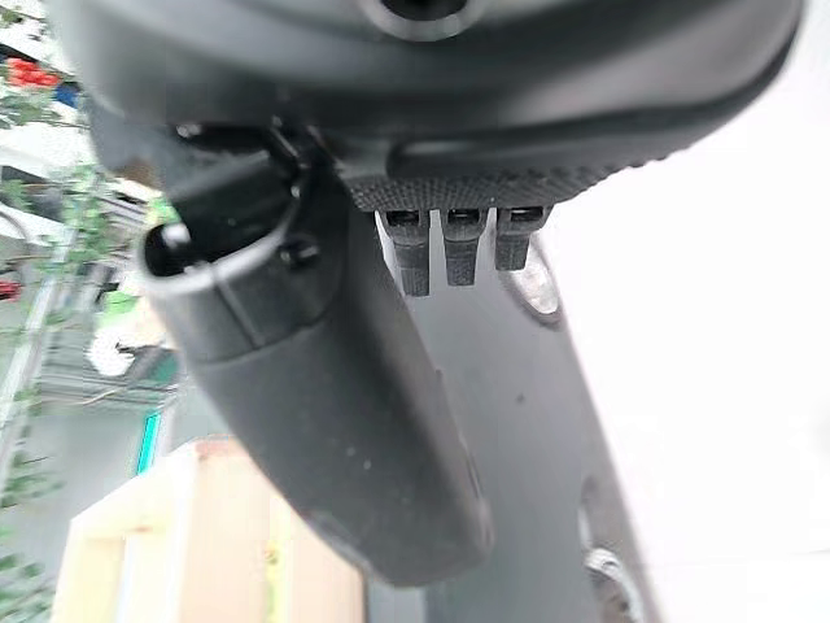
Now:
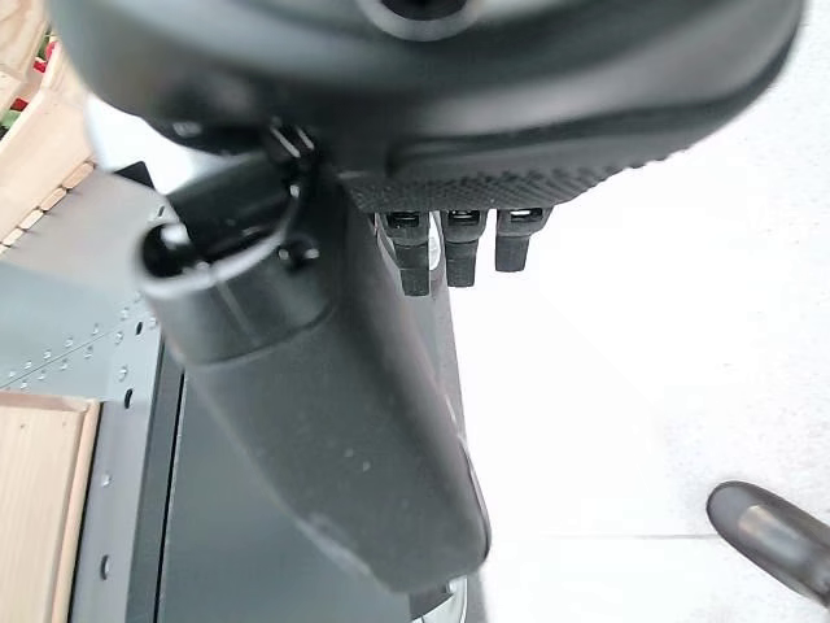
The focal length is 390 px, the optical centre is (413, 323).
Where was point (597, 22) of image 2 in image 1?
on the gripper
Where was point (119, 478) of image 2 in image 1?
hidden
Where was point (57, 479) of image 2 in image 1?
hidden
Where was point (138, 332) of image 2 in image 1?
hidden
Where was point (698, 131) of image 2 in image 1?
on the gripper
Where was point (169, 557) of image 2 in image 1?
hidden
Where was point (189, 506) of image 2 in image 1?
hidden
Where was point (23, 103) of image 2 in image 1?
hidden
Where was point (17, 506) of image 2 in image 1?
hidden
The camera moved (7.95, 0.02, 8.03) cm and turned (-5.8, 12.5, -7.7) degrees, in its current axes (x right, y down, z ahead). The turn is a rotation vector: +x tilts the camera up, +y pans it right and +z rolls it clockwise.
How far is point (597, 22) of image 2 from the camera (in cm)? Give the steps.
Same point in image 1: it moves with the camera, so can't triangulate
Estimated depth ≈ 4.1 cm
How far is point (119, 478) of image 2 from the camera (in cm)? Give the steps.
Same point in image 1: hidden, so can't triangulate
Estimated depth ≈ 23.7 cm
